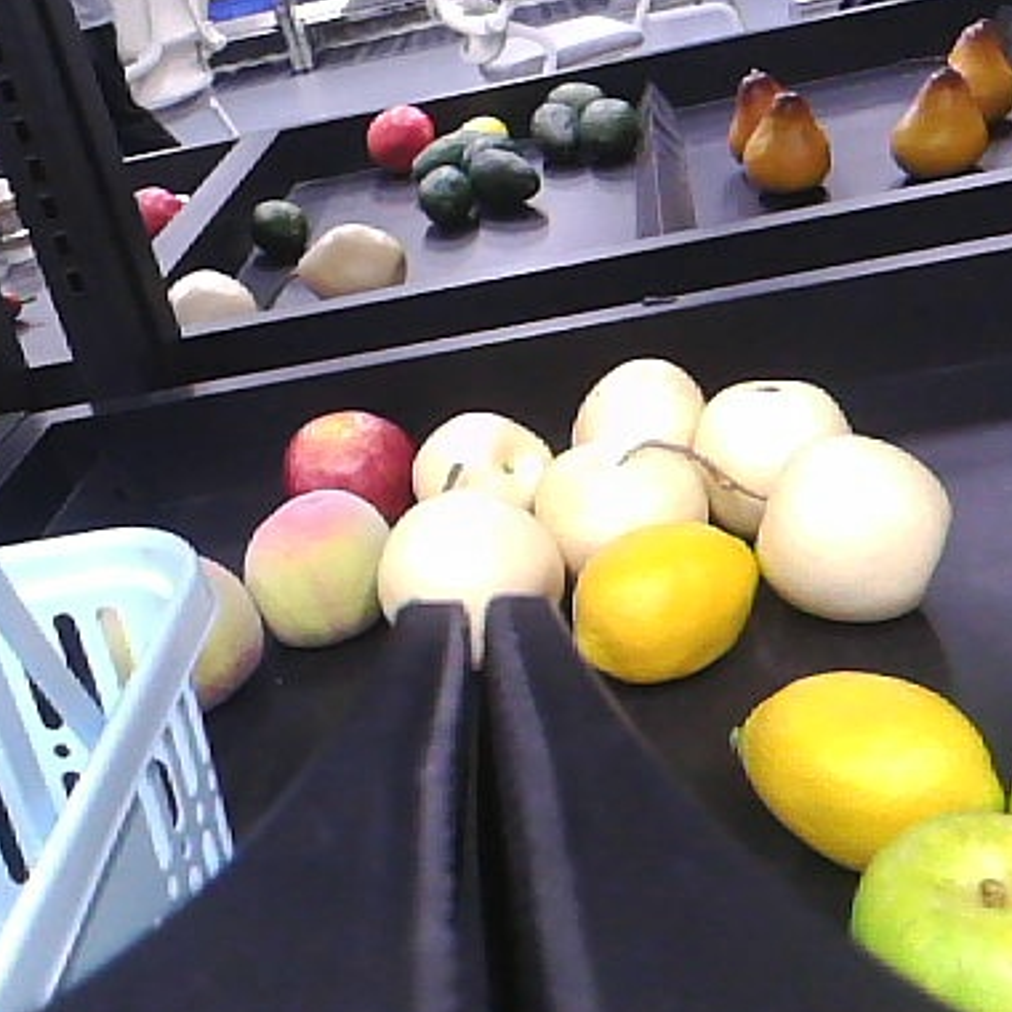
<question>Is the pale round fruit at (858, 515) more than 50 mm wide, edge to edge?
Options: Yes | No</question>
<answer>Yes</answer>
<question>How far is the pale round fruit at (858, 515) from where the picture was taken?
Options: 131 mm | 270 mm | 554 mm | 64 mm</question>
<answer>554 mm</answer>
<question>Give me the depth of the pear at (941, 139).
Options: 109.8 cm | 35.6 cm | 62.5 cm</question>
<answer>109.8 cm</answer>
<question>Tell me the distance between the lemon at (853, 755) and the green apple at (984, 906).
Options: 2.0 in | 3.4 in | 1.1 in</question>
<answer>3.4 in</answer>
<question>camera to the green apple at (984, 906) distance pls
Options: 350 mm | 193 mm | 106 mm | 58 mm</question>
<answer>350 mm</answer>
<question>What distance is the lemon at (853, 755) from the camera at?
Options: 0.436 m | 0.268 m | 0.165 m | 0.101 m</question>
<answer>0.436 m</answer>
